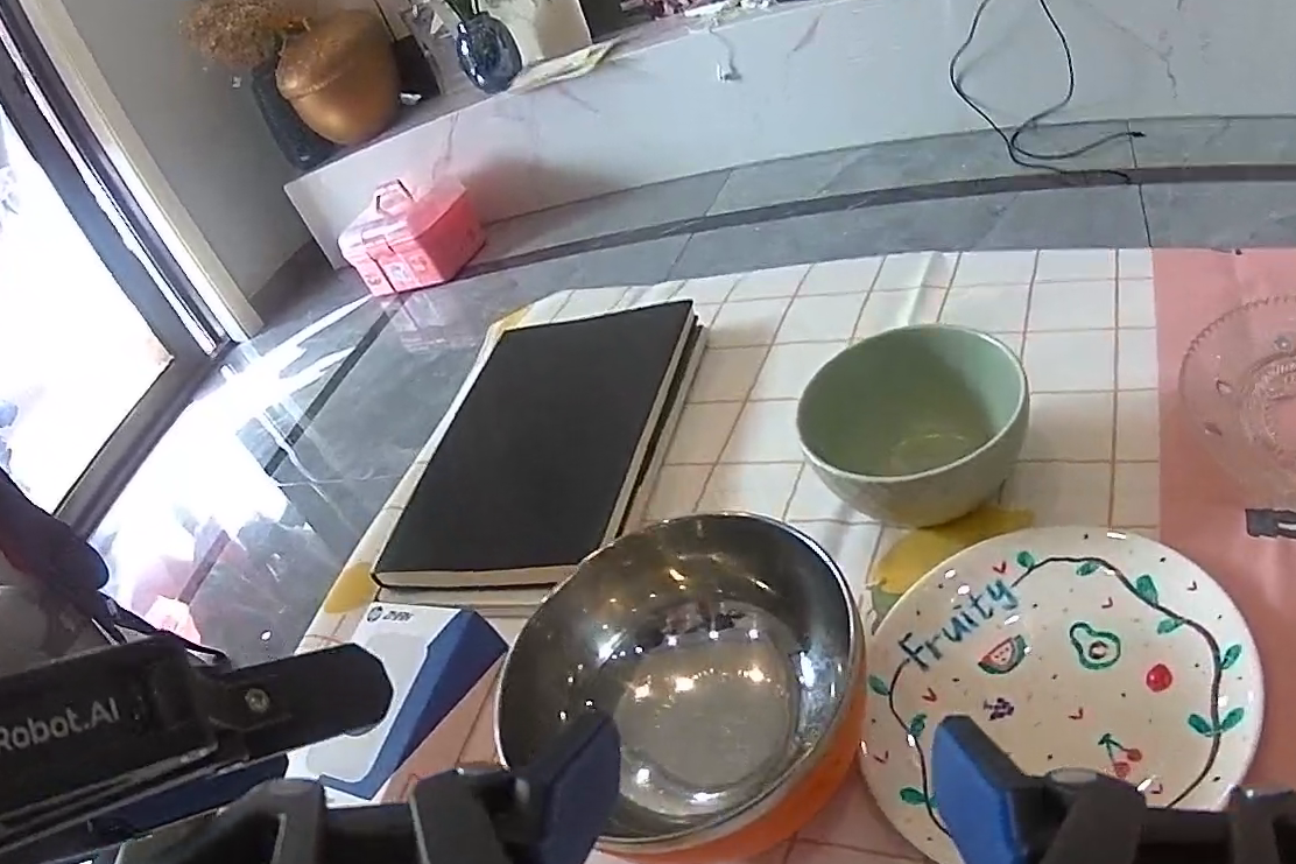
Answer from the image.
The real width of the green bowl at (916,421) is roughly 9.3 cm.
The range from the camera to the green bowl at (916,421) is 38.1 cm.
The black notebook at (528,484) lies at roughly 42.8 cm from the camera.
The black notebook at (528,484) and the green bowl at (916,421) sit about 19.4 cm from each other.
